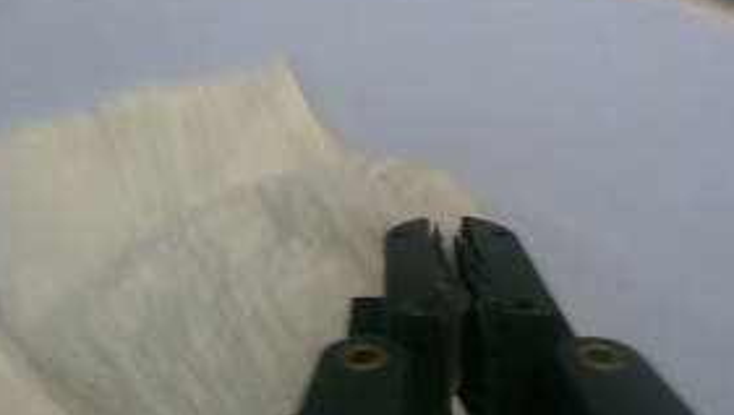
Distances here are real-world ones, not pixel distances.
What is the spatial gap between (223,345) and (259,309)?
0.68 inches

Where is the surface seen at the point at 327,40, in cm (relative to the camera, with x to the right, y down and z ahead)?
(-1.9, -8.3, 28.7)

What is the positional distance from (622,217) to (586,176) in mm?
24

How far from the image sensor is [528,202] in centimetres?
23.0

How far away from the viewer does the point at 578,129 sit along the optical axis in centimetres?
25.1

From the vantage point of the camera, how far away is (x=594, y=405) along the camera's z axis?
0.197 feet

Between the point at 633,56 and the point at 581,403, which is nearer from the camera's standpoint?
the point at 581,403

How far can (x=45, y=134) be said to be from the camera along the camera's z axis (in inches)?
10.10

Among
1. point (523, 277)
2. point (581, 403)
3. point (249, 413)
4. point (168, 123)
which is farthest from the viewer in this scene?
point (168, 123)

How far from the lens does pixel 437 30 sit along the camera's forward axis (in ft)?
0.949

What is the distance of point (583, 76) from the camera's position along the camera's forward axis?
10.59 inches

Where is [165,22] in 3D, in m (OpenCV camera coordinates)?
(-0.101, -0.093, 0.296)

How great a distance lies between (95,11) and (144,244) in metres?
0.148

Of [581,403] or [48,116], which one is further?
[48,116]

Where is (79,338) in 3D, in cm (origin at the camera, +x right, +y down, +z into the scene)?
(-10.2, 4.7, 20.5)

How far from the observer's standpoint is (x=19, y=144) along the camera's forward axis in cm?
25.4

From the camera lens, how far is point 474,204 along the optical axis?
0.230m

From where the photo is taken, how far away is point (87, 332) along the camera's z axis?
0.205 metres

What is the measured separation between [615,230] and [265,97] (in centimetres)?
16.4

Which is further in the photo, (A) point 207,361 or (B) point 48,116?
(B) point 48,116

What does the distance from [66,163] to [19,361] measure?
0.086 m

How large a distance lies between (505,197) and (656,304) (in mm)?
70

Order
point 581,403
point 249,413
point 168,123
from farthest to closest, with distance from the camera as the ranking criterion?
point 168,123 > point 249,413 > point 581,403
